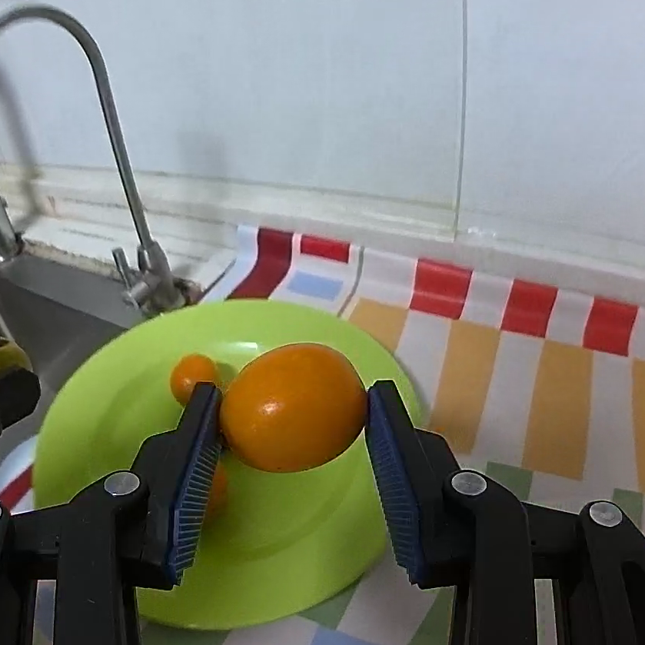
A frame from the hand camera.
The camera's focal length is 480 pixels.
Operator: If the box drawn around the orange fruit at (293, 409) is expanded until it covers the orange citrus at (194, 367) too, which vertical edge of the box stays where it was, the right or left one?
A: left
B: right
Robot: B
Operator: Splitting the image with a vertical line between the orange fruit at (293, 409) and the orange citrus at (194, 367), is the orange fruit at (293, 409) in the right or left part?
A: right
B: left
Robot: A
